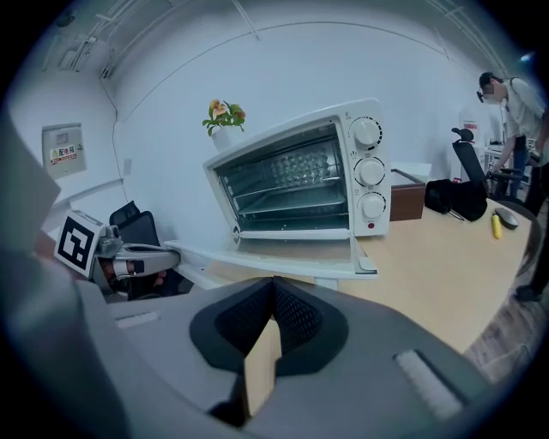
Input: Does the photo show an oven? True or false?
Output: true
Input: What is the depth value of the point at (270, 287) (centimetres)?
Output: It's 9.8 cm away.
